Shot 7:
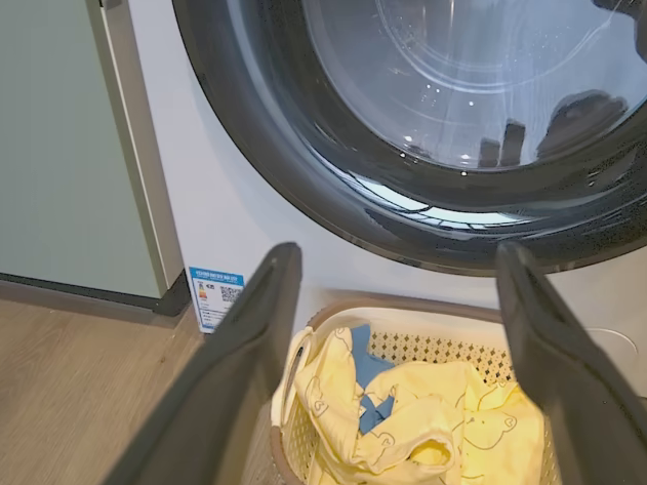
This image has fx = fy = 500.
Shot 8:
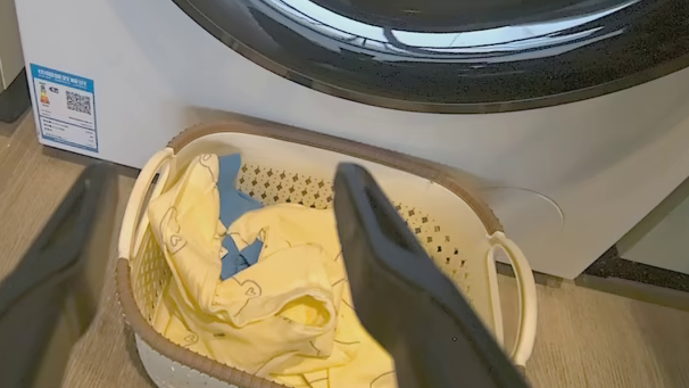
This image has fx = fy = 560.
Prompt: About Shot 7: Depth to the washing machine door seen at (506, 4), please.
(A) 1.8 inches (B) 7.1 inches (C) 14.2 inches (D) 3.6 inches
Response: (C) 14.2 inches

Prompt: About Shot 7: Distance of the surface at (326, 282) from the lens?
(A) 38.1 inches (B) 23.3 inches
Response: (B) 23.3 inches

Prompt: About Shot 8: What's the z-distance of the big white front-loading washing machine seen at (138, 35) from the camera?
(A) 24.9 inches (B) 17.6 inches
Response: (B) 17.6 inches

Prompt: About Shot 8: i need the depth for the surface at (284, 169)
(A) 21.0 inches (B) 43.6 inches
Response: (A) 21.0 inches

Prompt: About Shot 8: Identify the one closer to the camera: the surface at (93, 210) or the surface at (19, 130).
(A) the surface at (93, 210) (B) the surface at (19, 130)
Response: (A) the surface at (93, 210)

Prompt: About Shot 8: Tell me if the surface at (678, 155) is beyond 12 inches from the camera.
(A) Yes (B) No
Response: (A) Yes

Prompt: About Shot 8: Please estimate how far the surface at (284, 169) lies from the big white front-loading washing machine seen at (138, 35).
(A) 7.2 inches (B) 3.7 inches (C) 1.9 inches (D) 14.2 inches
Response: (A) 7.2 inches

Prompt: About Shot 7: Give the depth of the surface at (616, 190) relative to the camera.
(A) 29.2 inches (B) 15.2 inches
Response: (B) 15.2 inches

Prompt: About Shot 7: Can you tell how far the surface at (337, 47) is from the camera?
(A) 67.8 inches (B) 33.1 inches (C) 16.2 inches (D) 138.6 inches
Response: (C) 16.2 inches

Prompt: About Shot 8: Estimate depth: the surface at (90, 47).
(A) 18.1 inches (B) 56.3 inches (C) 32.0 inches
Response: (A) 18.1 inches

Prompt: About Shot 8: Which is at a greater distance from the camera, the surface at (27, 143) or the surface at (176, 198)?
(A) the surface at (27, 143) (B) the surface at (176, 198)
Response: (A) the surface at (27, 143)

